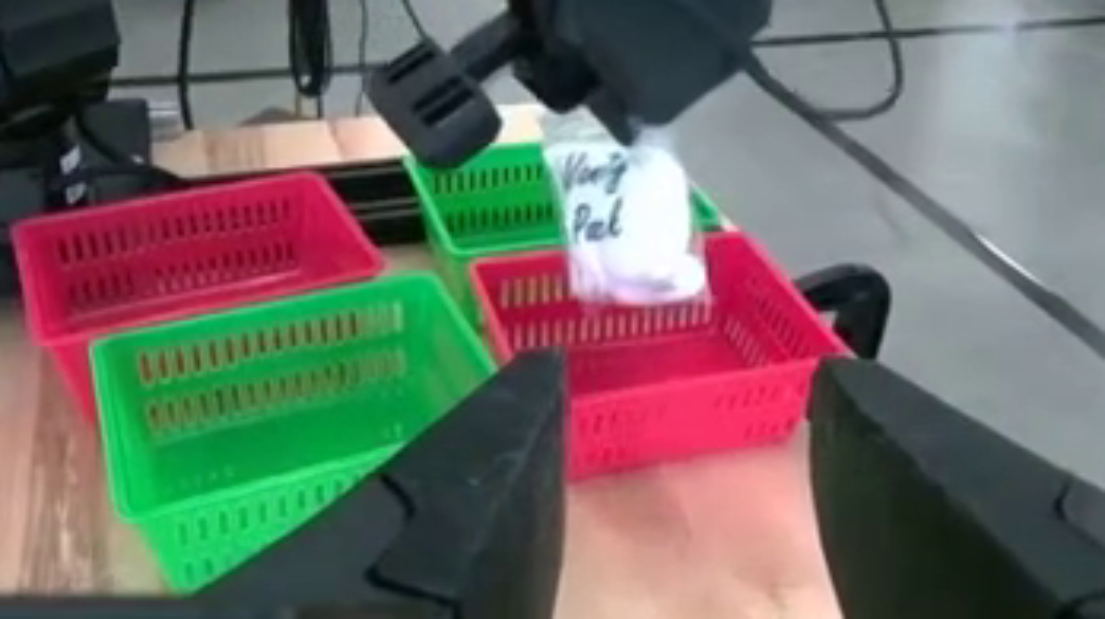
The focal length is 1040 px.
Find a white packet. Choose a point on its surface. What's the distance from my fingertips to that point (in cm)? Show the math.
Where the fingertips would meet: at (694, 387), depth ≈ 10.9 cm
White packet: at (623, 185), depth ≈ 46.6 cm
Ahead = object depth − fingertip depth = 46.6 − 10.9 = 35.7 cm
Right of the fingertips ≈ 0.3 cm
Down from the fingertips ≈ -3.0 cm
Distance = √(ahead² + right² + down²) = √(35.7² + 0.3² + (-3.0)²) = 35.8 cm
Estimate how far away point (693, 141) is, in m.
2.938
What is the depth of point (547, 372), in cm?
9.9
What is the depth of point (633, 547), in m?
0.431
